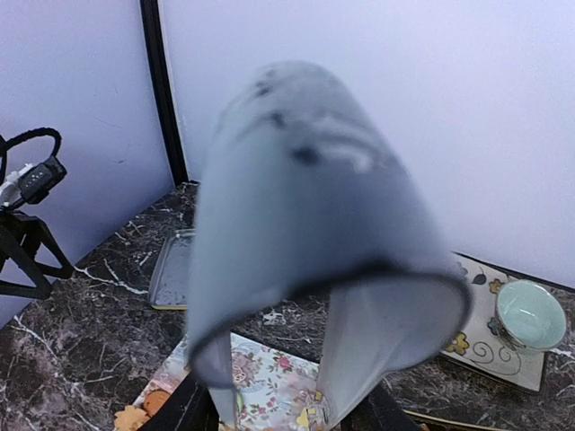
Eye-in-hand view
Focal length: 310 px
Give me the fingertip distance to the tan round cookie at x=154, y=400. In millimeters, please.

About 306 millimeters from the tan round cookie at x=154, y=400.

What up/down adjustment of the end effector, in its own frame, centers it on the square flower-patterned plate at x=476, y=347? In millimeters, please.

The up/down move of the end effector in its own frame that lines it up with the square flower-patterned plate at x=476, y=347 is 218 millimeters down.

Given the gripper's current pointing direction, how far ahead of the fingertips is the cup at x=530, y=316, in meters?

0.168 meters or so.

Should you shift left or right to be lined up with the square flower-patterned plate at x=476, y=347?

Right.

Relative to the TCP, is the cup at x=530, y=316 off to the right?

Yes.

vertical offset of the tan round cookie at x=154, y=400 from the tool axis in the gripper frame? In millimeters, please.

The TCP, moving up or down in gripper coordinates to center on the tan round cookie at x=154, y=400, needs to go 241 millimeters down.

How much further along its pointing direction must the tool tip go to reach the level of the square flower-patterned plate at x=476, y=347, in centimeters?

16.3 centimeters more.

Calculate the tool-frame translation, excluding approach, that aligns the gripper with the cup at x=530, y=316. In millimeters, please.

The in-plane displacement from the gripper axis to the cup at x=530, y=316 amounts to 357 millimeters right and 180 millimeters down.

